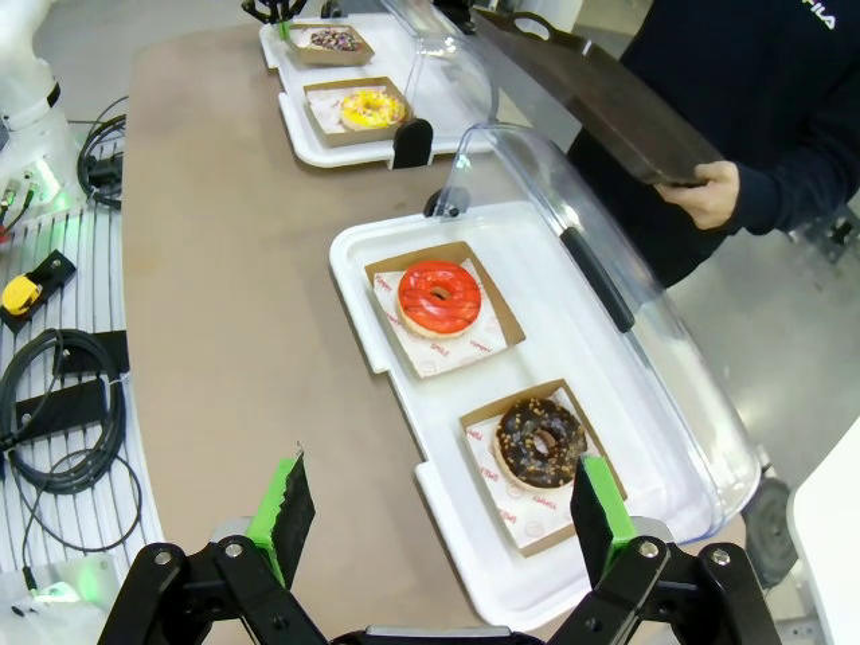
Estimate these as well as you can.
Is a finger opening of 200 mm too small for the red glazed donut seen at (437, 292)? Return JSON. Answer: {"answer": false}
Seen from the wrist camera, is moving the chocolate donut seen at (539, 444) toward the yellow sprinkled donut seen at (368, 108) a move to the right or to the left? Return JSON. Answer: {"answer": "left"}
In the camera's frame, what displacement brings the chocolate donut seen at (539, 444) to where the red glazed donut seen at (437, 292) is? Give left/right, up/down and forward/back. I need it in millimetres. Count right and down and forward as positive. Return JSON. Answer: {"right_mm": -97, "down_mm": -149, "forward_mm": 65}
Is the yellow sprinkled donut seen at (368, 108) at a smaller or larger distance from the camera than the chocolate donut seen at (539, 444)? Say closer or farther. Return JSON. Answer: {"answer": "farther"}
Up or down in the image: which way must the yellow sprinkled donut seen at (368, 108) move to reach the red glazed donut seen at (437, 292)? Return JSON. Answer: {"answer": "down"}
